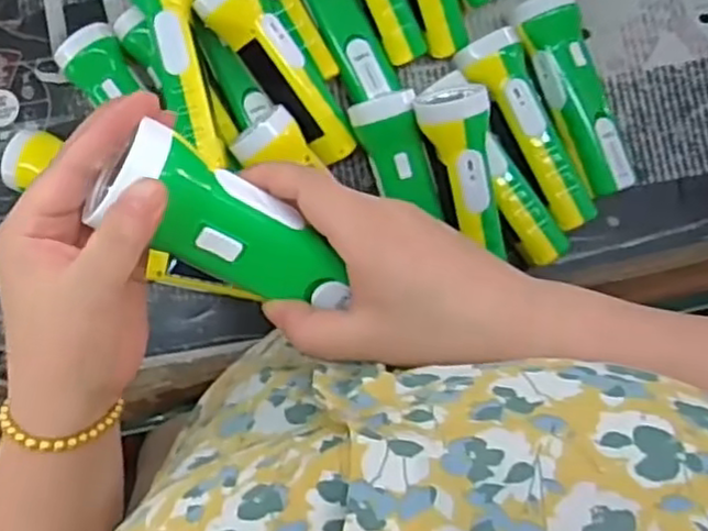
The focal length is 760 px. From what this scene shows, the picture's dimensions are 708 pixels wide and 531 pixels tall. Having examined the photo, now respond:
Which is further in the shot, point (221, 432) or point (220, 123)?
point (220, 123)

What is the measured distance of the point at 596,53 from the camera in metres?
0.685

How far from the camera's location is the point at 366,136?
604 mm

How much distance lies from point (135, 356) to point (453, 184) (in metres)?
0.320

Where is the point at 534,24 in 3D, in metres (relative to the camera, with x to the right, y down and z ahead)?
(0.146, -0.201, 0.638)

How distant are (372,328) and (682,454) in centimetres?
12.6

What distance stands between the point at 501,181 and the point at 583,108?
0.303 feet

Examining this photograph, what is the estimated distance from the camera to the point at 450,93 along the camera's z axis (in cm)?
58.4

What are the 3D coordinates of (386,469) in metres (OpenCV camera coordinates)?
(0.009, 0.068, 0.267)

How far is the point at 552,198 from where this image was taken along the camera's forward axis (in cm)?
63.8

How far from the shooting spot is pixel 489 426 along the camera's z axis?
0.283 m

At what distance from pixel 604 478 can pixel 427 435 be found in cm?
5.8

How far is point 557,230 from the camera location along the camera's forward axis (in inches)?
24.82

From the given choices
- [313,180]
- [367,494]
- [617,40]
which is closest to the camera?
[367,494]

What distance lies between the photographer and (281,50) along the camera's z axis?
1.921ft

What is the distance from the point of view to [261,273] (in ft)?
1.144

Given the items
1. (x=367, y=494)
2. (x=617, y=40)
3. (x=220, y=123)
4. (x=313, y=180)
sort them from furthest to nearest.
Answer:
1. (x=617, y=40)
2. (x=220, y=123)
3. (x=313, y=180)
4. (x=367, y=494)

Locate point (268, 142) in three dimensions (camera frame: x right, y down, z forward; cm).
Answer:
(-6.7, -9.6, 57.8)

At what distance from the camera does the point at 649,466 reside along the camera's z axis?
0.265 metres

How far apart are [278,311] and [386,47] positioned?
35.1 centimetres

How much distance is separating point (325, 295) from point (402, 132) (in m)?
0.268

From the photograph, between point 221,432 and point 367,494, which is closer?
point 367,494
